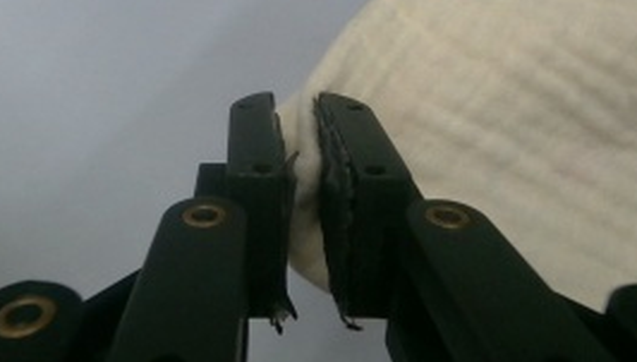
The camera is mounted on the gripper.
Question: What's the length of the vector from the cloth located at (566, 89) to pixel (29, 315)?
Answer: About 17.6 centimeters.

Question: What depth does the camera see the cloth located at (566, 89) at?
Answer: About 18.2 centimeters.

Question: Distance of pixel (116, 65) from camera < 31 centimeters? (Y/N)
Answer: Y.

